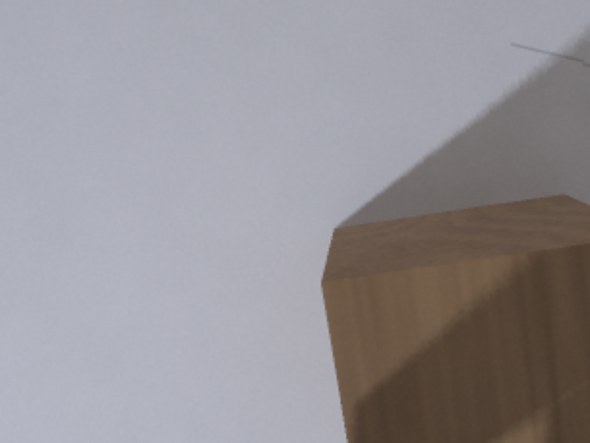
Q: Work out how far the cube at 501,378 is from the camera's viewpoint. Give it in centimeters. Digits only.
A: 12.2
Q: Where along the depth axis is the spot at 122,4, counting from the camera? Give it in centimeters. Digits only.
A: 17.3
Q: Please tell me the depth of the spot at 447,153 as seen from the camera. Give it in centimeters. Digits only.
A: 17.1
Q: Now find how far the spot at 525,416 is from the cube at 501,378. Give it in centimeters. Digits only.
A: 0.8
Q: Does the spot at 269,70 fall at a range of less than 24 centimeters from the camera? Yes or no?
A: yes
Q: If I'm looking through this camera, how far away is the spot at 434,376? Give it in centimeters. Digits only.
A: 12.3
